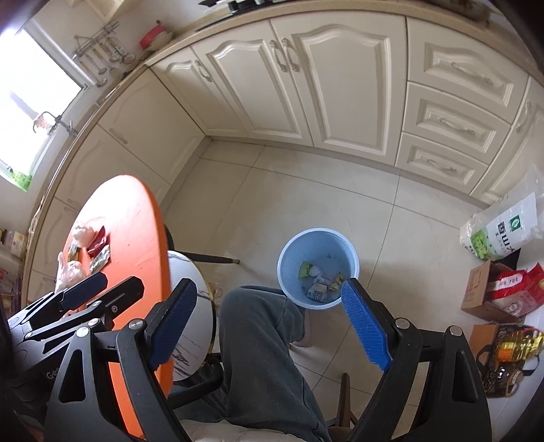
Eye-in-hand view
**For this image, determine the depth of the surface at column 305, row 216. [cm]**
~92.7 cm.

**For the surface at column 296, row 174 and the surface at column 418, row 294, how much farther from the camera is the first? [cm]**
~39.0 cm.

**From where this photo was taken, how far away is the surface at column 334, row 213? [cm]**
~88.5 cm.

